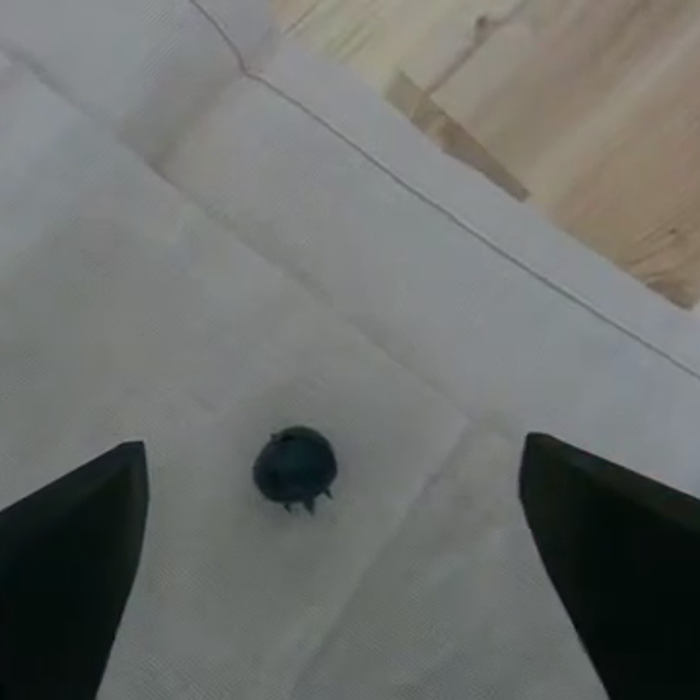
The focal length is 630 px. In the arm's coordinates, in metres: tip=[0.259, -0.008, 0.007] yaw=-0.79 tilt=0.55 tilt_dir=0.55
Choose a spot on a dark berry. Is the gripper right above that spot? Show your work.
Dark berry: pixel (296, 467)
Going straight down, the gripper lands at: (319, 466)
Offset right in the picture ≈ -0.005 m
Offset up in the picture ≈ -0.001 m
Picture right, in the arm's axes = (cos(yaw), sin(yaw)) = (cos(-0.79), sin(-0.79)) = (0.704, -0.710)
Picture up, in the arm's axes = (-sin(yaw), cos(yaw)) = (0.710, 0.704)
Move = offset right × picture right + offset up × picture up = -0.005 × (0.704, -0.710) + (-0.001) × (0.710, 0.704) = (-0.004, 0.003) m
Target = tip + move = (0.259, -0.008) + (-0.004, 0.003) = (0.255, -0.005) m
Length of the move = √((-0.004)² + 0.003²) = 0.005 m
Lined up (within 0.02 m)? 0.005 < 0.02, so yes
